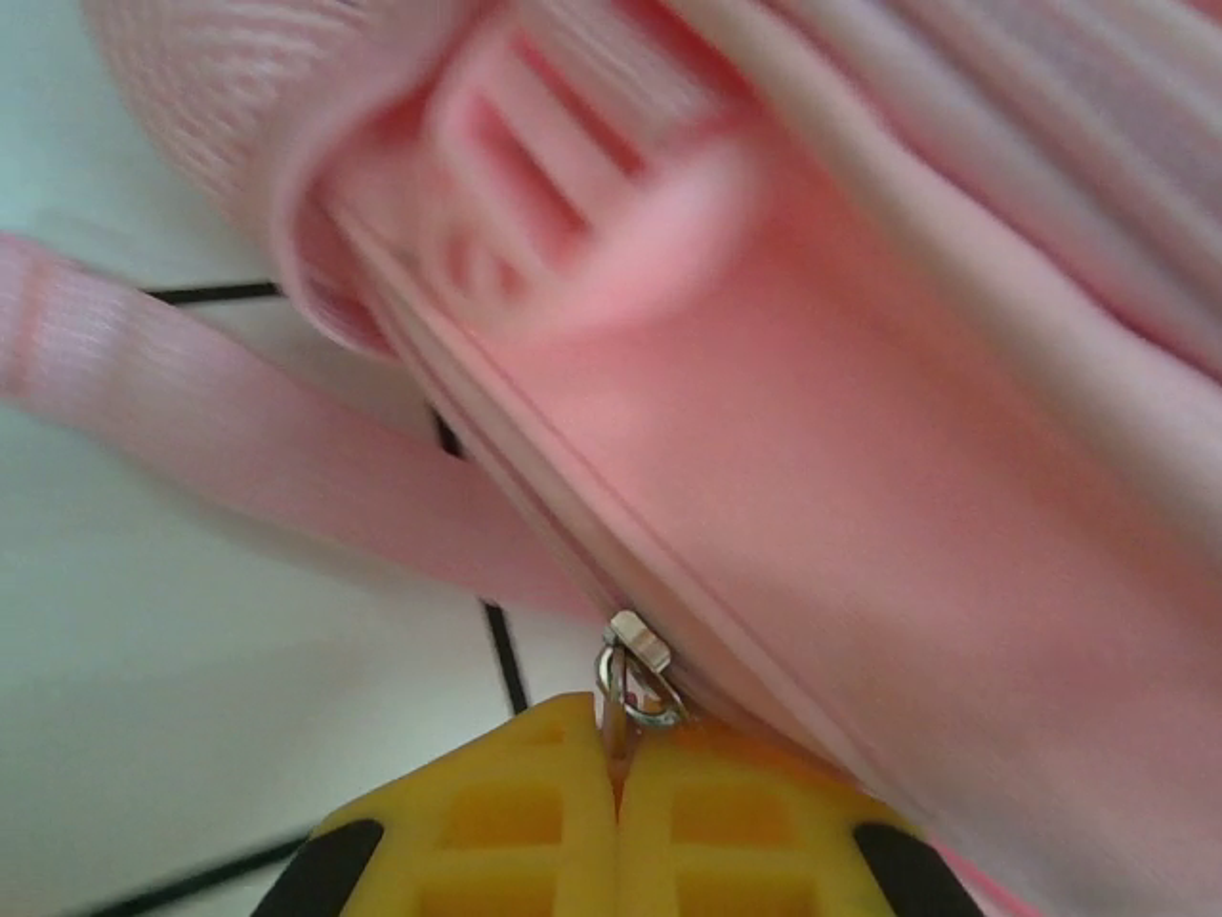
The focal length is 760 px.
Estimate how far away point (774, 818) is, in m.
0.06
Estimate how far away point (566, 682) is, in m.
0.14
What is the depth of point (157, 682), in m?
0.12
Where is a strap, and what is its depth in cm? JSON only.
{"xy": [230, 419], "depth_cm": 13.5}
